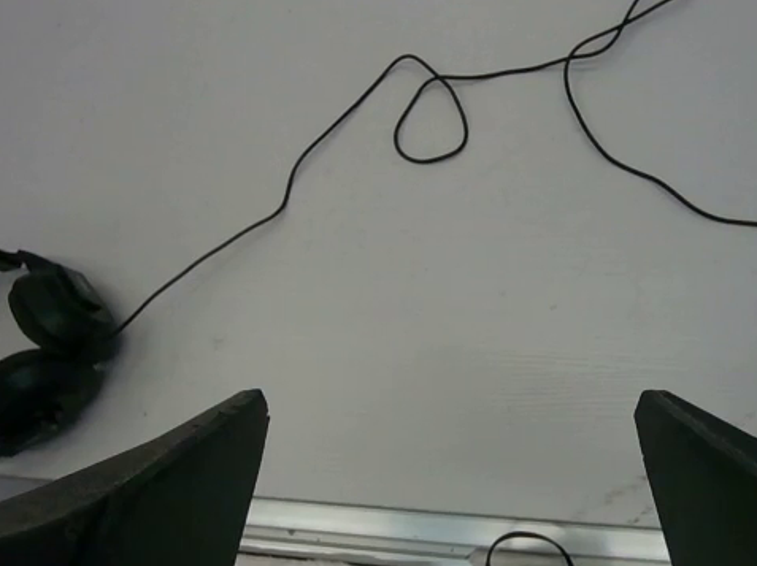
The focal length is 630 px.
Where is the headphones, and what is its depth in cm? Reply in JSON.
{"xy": [30, 395], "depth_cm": 45.6}
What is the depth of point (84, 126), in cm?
59.6
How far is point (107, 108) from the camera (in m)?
0.596
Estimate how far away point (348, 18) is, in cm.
57.3
